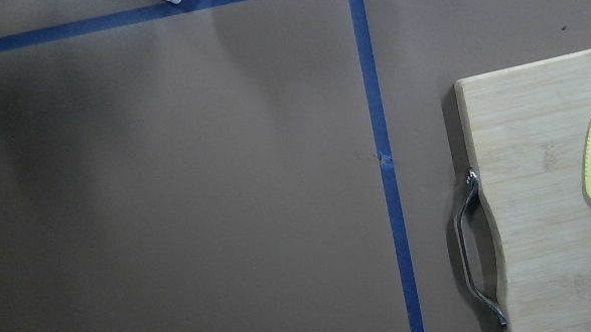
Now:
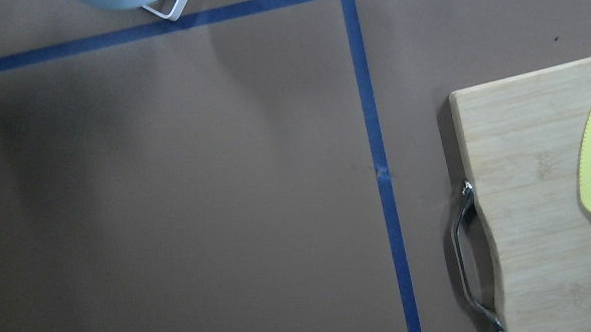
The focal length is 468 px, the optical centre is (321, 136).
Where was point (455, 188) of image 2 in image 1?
[459, 177]
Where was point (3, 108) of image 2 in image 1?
[0, 90]
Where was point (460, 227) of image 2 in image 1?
[463, 217]
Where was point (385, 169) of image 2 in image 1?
[388, 157]
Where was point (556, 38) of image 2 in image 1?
[563, 28]
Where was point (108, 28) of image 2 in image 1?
[108, 10]
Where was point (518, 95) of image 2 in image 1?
[524, 83]
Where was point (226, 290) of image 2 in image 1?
[226, 278]
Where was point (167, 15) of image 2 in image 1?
out of view
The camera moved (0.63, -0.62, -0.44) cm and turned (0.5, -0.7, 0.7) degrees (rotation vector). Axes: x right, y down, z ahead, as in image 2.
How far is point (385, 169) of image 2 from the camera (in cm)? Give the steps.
In image 1: (388, 157)
Lens distortion: small
With the camera's turn undone = (388, 157) rotated by (-0.5, 0.7, -0.7) degrees = (394, 160)
Shift in x = 394 - 385 = 9 px, too small to triangulate
Estimated depth: about 33.8 cm
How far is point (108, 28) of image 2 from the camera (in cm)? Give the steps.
In image 1: (108, 10)
Lens distortion: small
With the camera's turn undone = (108, 10) rotated by (-0.5, 0.7, -0.7) degrees = (114, 18)
Shift in y = 18 - 28 = -10 px
Pixels from centre = 18 - 136 = -118 px
Depth = (focal length * move down - pixels from centre * move ahead) / shift = (468 * (-0.62) - (-118) * (-0.44)) / (-10) = (-290.16 - 51.92) / (-10) = -342.08 / (-10) = 34.2 cm
